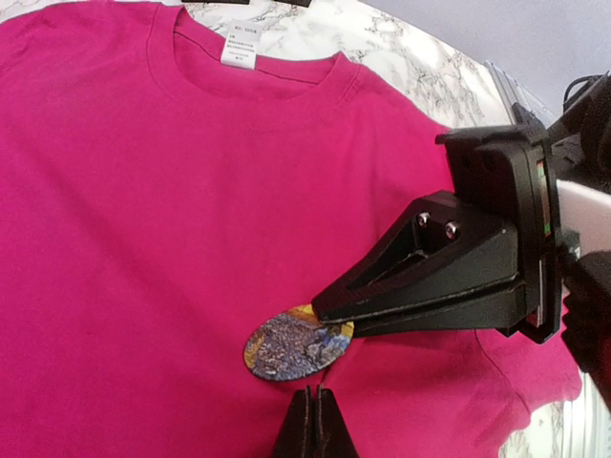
Operator: please estimate depth for the brooch @ (297, 344)
Robot: 0.117 m
Operator: how far away is pixel (40, 173) from the camera in this shot
Robot: 0.126 m
Operator: Which is at a greater distance from the camera, pixel (407, 419) or the small white label @ (241, 45)?
Robot: the small white label @ (241, 45)
Operator: How far away does pixel (500, 400) sit from the point where this was shot?
Robot: 0.151 m
Operator: Pixel (463, 319) further away than pixel (228, 214)?
Robot: no
Operator: From the camera's point of view, how much farther is pixel (97, 73) than pixel (263, 318)?
Robot: 0.029 m
Operator: So how far is the brooch @ (297, 344) from pixel (40, 173)?
Robot: 0.156 m
